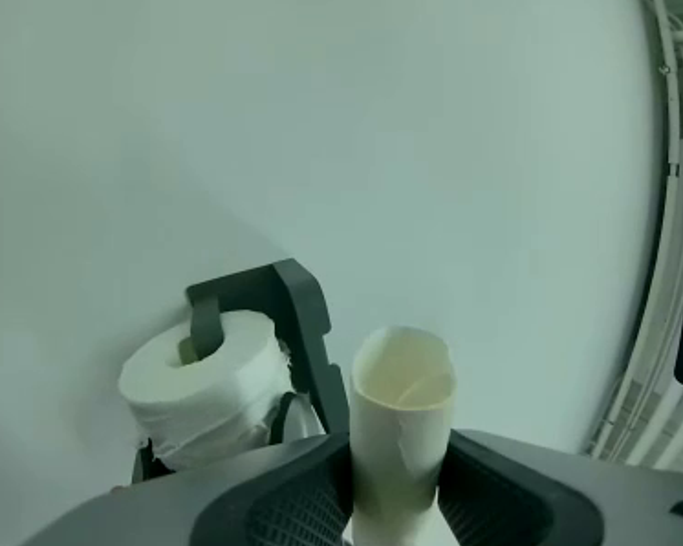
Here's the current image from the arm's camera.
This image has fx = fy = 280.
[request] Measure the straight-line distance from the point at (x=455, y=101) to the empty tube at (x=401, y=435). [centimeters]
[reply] 32.7 centimeters
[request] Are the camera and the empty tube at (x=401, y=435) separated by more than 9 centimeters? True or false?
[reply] false
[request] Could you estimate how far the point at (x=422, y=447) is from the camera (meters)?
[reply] 0.067 meters
